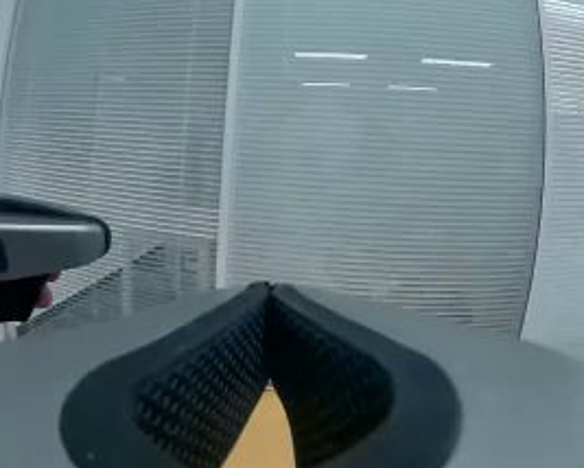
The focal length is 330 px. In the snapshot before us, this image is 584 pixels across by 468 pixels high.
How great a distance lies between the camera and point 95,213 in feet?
3.95

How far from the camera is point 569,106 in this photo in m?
0.96

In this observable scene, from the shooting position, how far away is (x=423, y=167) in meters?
1.06

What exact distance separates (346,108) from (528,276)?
0.90 meters

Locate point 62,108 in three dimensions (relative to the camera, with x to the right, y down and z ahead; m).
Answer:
(-0.962, -0.463, 1.115)

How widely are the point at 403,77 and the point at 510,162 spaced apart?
483mm

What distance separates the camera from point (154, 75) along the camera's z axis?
1.06 meters

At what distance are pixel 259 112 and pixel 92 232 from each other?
39.34 inches

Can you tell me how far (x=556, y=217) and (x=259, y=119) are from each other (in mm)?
1131

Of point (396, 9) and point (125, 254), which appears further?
point (125, 254)

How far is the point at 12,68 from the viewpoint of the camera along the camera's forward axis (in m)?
1.09

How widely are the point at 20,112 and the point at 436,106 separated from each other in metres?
1.73

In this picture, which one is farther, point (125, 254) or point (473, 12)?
point (125, 254)

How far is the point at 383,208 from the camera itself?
1108 millimetres

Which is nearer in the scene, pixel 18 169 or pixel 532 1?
pixel 532 1

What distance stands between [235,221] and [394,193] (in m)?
0.55

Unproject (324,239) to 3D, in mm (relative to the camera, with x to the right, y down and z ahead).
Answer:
(111, 20, 1151)

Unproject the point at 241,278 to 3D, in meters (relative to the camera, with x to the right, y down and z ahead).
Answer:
(-0.177, 0.163, 1.212)

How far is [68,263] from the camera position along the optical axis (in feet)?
0.49

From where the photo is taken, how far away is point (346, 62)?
99.6cm

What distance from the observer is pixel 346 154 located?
1.07m
